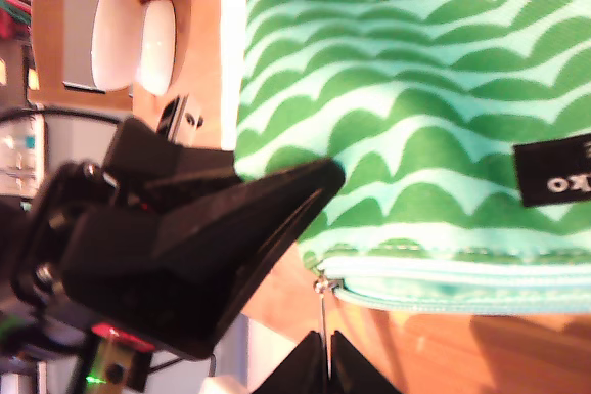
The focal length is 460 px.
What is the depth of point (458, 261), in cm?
12.5
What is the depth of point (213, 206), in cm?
14.7
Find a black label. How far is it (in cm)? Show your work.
Position in the image: (577, 172)
Edges: (574, 136), (587, 200)
Size in pixels = sqrt((587 - 574)^2 + (200 - 136)^2) = 65 px
Real size: about 1.8 cm
Distance from the camera = focal length * real size / size in pixels = 460 * 1.8 / 65 = 12.7 cm
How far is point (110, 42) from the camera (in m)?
0.56
